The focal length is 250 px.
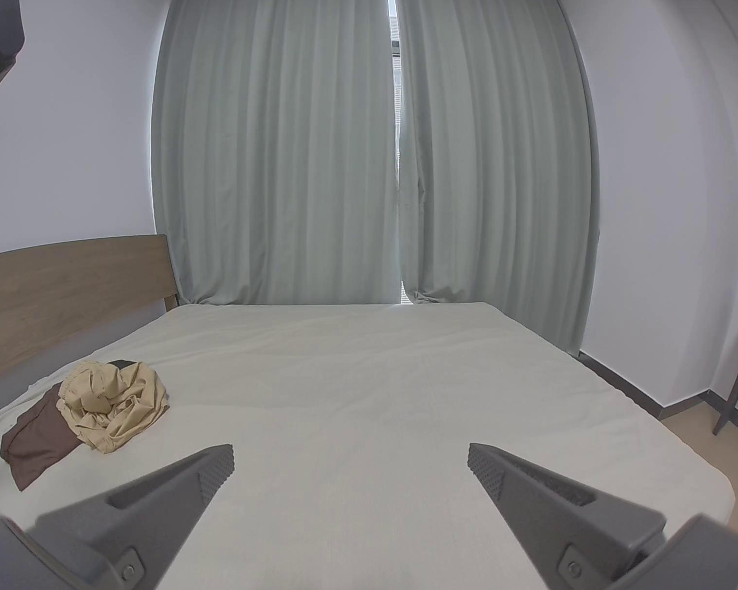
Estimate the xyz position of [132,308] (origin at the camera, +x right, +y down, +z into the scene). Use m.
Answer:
(-1.237, 0.041, 0.998)

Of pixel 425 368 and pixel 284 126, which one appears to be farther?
pixel 284 126

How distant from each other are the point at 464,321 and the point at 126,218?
190.0 centimetres

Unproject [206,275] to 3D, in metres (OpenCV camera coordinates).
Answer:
(-1.011, -0.138, 1.404)

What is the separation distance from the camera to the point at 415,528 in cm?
25.9

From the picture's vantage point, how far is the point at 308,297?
4.878 feet

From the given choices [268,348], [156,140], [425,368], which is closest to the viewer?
[425,368]

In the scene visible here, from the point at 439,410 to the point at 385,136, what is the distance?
4.436 ft

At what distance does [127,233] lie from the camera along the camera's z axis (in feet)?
3.458

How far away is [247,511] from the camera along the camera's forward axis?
26.7 cm

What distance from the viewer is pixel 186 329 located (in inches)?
38.96

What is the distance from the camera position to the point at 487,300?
4.997 ft

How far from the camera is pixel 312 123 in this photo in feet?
4.027

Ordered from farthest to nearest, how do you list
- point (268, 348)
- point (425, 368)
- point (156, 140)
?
1. point (156, 140)
2. point (268, 348)
3. point (425, 368)

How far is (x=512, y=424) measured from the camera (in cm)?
46.1

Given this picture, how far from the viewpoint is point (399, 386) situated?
622mm

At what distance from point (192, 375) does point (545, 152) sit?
2.058 m

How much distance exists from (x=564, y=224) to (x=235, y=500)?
1967 mm

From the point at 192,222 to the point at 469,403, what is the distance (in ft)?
5.494

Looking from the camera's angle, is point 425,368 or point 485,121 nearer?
point 425,368

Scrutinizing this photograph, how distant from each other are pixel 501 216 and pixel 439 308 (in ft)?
2.177

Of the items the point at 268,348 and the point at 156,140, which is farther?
the point at 156,140

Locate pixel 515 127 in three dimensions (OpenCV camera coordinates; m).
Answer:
(0.881, -1.010, 1.264)
